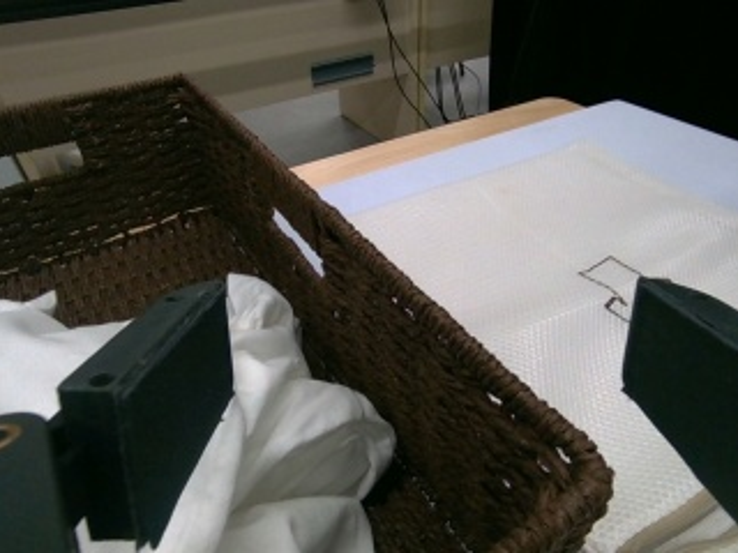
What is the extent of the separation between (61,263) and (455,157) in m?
0.357

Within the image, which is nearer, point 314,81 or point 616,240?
point 616,240

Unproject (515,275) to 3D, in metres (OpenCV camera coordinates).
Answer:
(0.103, -0.001, 0.350)

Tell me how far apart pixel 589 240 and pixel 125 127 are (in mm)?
352

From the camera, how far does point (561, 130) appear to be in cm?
53.8

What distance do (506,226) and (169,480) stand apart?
1.171ft

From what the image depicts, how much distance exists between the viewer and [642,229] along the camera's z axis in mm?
386

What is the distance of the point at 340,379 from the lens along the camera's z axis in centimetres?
27.9

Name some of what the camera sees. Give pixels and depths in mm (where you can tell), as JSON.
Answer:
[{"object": "white cloth", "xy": [280, 438], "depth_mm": 183}, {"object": "basket wall", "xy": [441, 358]}, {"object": "bag", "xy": [533, 254], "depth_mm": 368}]

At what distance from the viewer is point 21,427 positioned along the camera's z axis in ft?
0.203

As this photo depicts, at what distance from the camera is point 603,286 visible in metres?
0.336

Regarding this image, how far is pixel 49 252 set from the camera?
0.374 m

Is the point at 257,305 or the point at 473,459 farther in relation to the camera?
the point at 257,305

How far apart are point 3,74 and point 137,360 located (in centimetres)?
135.2

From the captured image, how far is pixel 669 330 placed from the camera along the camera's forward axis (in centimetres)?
8.5

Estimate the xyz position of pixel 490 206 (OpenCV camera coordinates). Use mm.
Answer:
(103, -60, 423)

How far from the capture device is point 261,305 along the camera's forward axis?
0.244 m

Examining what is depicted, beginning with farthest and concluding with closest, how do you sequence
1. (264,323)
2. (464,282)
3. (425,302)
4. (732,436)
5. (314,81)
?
(314,81)
(464,282)
(264,323)
(425,302)
(732,436)
